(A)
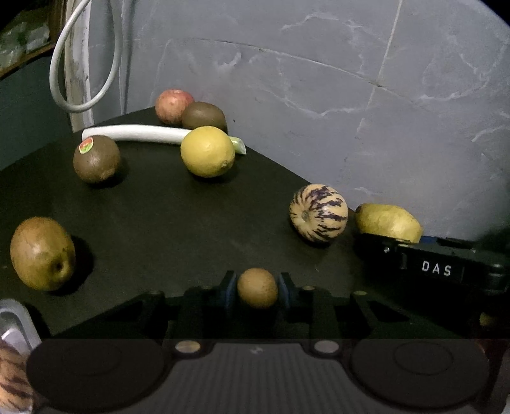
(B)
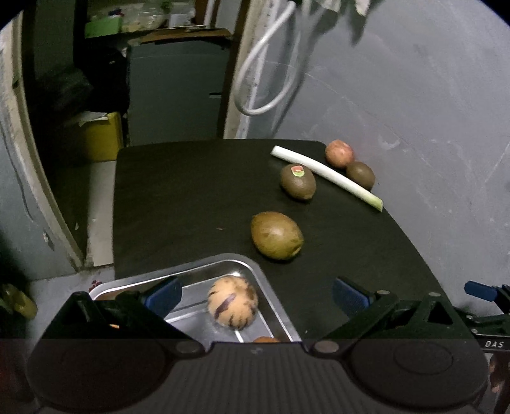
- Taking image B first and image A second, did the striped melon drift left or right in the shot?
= right
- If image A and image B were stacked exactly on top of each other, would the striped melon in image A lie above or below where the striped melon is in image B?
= above
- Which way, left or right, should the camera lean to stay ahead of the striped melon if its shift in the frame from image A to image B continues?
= left
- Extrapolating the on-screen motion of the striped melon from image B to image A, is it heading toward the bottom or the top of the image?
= the top
